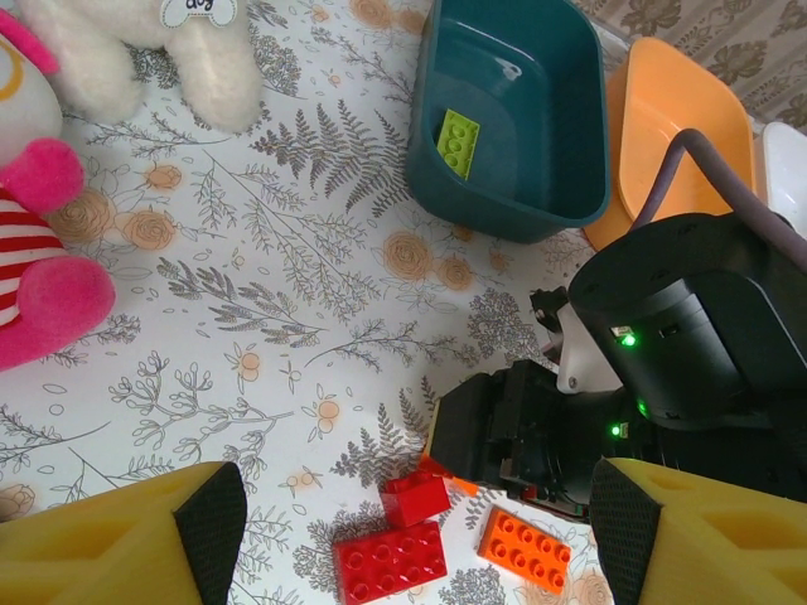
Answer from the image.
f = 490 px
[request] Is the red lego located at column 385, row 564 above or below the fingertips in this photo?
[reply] below
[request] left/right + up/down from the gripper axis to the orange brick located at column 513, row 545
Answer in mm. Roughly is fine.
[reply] 68mm right and 215mm down
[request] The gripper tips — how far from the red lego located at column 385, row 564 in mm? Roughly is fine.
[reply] 221mm
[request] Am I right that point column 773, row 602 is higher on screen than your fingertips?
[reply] no
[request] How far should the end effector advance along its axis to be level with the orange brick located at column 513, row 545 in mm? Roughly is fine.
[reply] 153mm
